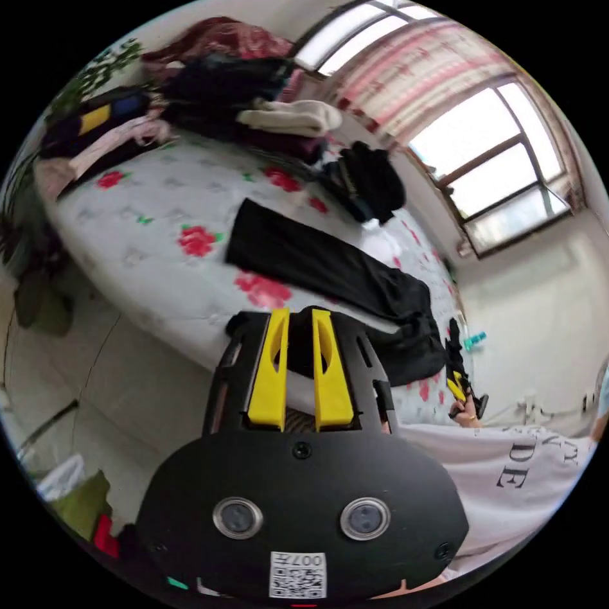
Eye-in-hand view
What's the range from the camera to the spot at (287, 211)? No need to be exact. 18 inches
Judging from the image, how far is the spot at (450, 268) from the spot at (256, 308)? No need to be exact. 89 inches
How far is the spot at (287, 211) from the spot at (268, 163)? No need to be exact. 9 inches
Give me the depth of the spot at (258, 200). No need to be exact. 16 inches
